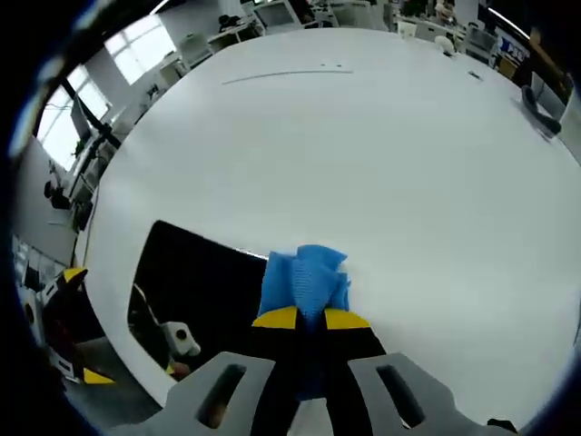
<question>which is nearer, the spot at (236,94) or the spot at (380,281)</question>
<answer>The spot at (380,281).</answer>
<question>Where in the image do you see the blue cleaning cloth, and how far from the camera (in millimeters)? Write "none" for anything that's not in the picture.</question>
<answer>(306,277), 109 mm</answer>
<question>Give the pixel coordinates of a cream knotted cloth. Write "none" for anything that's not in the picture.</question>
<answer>none</answer>
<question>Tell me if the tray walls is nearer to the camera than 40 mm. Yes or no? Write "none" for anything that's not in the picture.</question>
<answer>none</answer>
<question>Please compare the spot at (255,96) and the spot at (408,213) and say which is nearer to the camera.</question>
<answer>The spot at (408,213).</answer>
